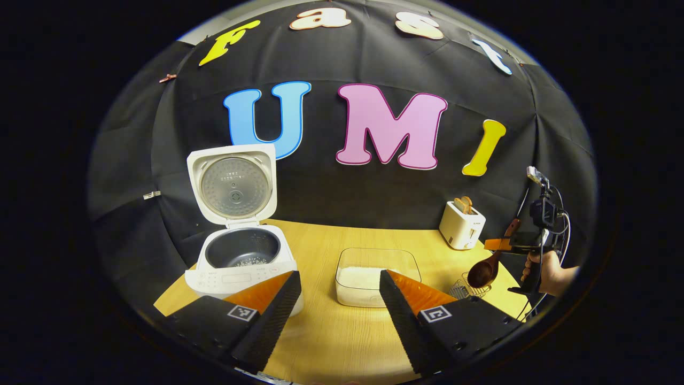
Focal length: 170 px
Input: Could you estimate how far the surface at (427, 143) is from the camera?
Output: 18.9 inches
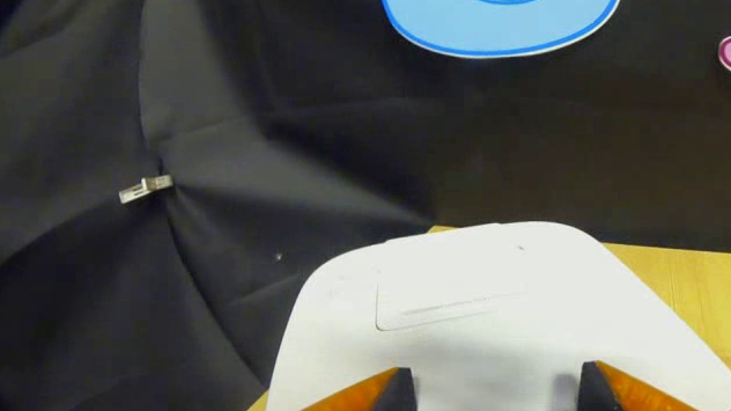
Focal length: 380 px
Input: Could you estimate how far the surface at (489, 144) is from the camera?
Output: 18.2 inches
